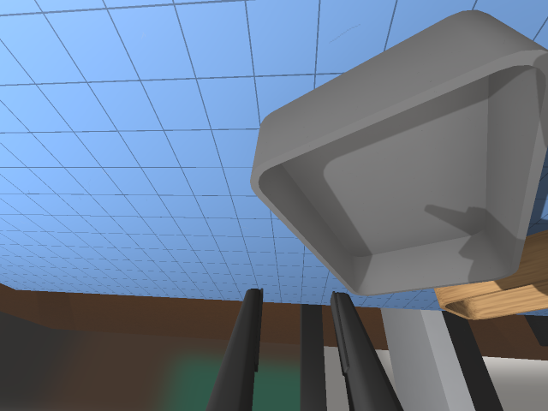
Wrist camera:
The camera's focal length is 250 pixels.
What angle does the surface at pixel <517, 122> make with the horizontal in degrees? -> 90
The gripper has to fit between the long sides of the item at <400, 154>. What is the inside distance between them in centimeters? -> 13.9
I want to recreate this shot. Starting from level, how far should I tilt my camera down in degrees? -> 39
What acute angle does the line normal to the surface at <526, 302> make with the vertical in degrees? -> 90
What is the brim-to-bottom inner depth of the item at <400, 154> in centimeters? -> 4.8
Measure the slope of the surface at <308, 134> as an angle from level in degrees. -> 90
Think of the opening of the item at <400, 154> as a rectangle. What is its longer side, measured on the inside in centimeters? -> 21.9
